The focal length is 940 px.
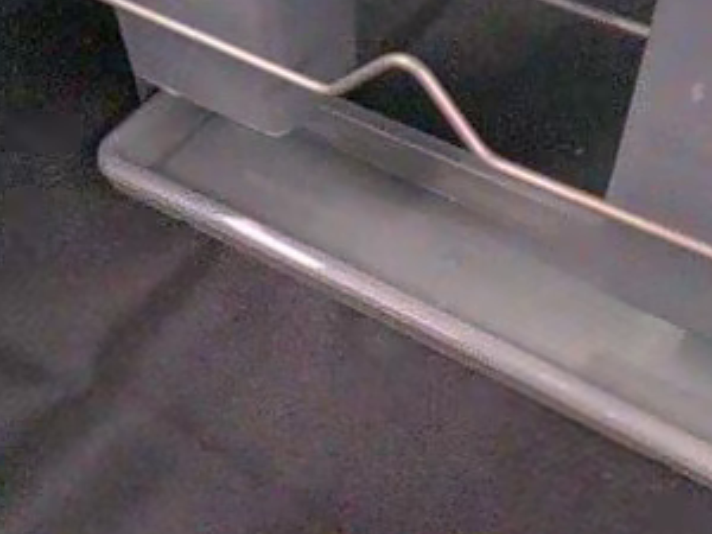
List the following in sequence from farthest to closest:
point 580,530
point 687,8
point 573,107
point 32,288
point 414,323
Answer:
1. point 573,107
2. point 32,288
3. point 414,323
4. point 580,530
5. point 687,8

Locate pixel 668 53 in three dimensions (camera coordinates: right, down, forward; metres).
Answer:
(0.059, -0.040, 0.182)

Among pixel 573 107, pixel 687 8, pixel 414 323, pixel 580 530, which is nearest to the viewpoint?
pixel 687 8

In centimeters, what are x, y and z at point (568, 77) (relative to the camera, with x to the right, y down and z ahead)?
(7.8, -6.9, 35.6)

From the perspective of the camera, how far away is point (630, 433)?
24.6 cm

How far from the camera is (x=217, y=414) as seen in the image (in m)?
0.268

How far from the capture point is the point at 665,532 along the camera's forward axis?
0.241m

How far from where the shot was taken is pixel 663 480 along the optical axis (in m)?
0.248

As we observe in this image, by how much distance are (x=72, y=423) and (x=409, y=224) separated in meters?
0.120

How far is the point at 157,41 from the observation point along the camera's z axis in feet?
0.879

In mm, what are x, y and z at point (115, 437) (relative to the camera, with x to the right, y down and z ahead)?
(-69, 49, 264)

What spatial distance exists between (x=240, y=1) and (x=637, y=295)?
0.123m

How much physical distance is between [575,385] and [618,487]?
1.18 inches

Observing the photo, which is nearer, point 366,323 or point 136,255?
point 366,323

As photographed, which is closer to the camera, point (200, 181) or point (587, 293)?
point (587, 293)

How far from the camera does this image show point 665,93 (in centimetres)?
18.9

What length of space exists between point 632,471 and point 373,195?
0.391 ft

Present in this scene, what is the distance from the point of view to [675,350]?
0.261 meters

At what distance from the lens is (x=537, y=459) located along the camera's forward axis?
0.833 ft

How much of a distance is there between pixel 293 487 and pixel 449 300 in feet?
0.242

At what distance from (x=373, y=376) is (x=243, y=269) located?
0.058 m

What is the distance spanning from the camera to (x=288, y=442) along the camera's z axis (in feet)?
0.859

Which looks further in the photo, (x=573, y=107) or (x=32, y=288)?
(x=573, y=107)
